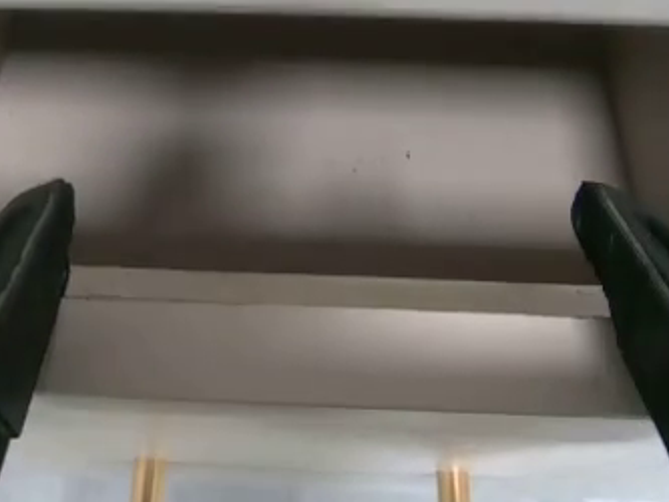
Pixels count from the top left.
camera range to the spot at (x=529, y=332):
12.4 centimetres
viewer distance to the spot at (x=314, y=370):
12.0 centimetres
the spot at (x=404, y=362) camera depth:
12.1 centimetres
